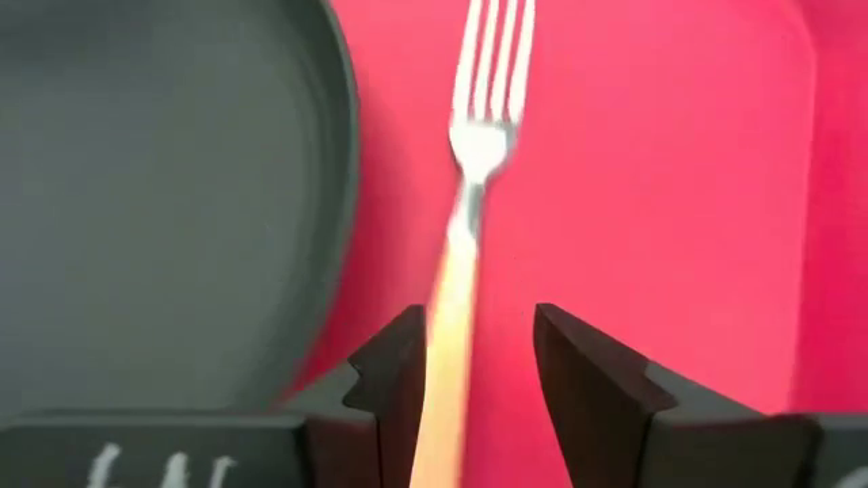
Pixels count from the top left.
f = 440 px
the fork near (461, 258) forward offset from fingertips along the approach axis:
3 cm
